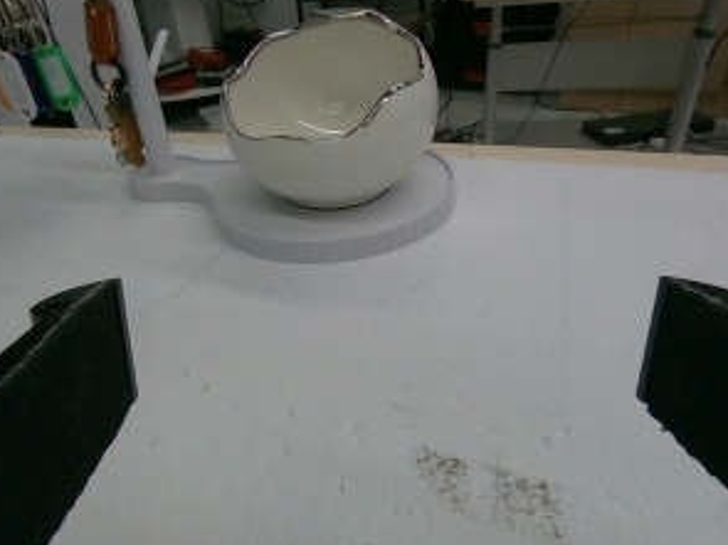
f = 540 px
**Along the viewing direction, how far away is the bowl located at (329, 104) (centimeters)? Reply in plain English.**
The camera is 38.4 centimetres from the bowl located at (329, 104).

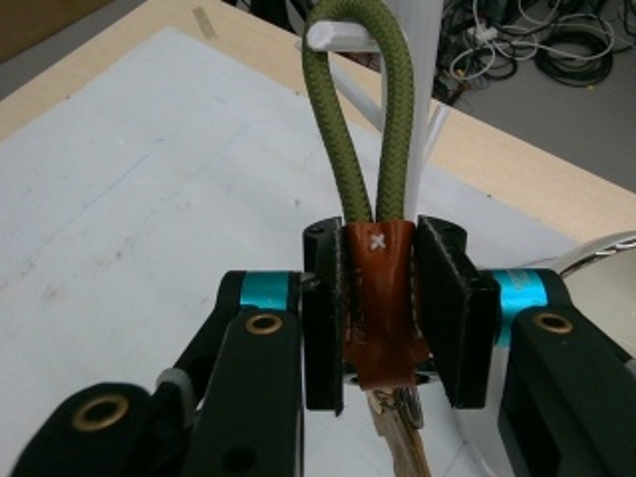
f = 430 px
**Along the viewing direction, how far away is the brown leather wrap located at (382, 299) (centimeters)? Reply in plain English.**
The camera is 9.6 centimetres from the brown leather wrap located at (382, 299).

